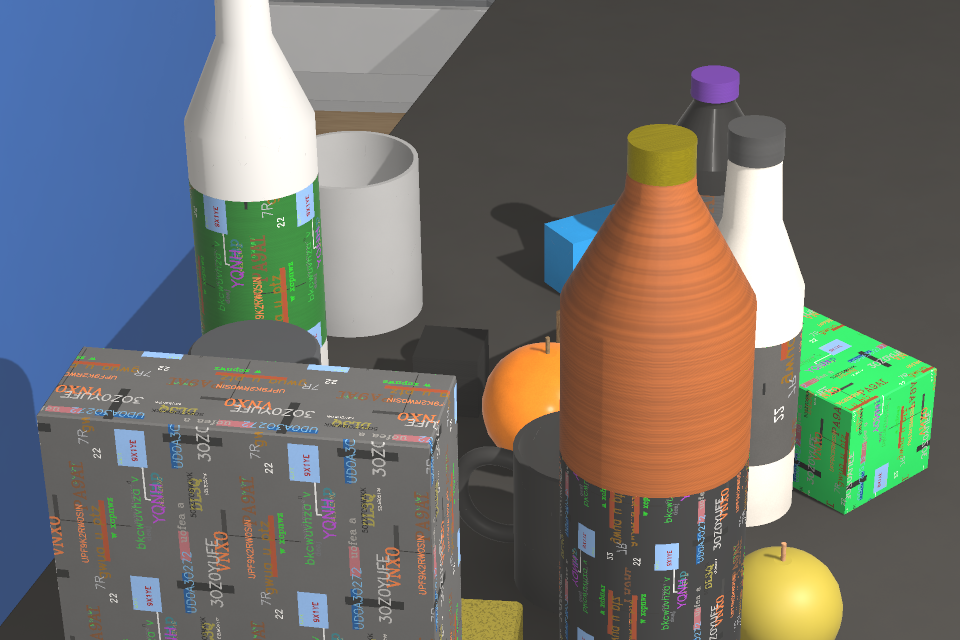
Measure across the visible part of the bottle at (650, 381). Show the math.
Actual span: about 8.6 cm
Endpoints: (560, 381), (752, 382)
Apparent span = sqrt((752 - 560)^2 + (382 - 381)^2) = 192 px
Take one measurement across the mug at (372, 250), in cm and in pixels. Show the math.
Actual span: about 13.7 cm
Endpoints: (366, 131), (377, 334)
Apparent span = sqrt((377 - 366)^2 + (334 - 131)^2) = 203 px
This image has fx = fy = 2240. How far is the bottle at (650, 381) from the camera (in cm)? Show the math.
Distance = focal length * actual span / apparent span = 2240 * 8.6 / 192 = 100.3 cm
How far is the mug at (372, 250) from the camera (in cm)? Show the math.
Distance = focal length * actual span / apparent span = 2240 * 13.7 / 203 = 151.2 cm
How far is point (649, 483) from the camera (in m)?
0.997
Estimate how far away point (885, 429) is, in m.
1.259
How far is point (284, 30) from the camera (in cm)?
243.1
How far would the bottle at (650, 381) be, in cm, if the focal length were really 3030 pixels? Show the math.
Distance = focal length * actual span / apparent span = 3030 * 8.6 / 192 = 135.7 cm
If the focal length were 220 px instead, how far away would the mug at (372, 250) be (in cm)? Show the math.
Distance = focal length * actual span / apparent span = 220 * 13.7 / 203 = 14.8 cm
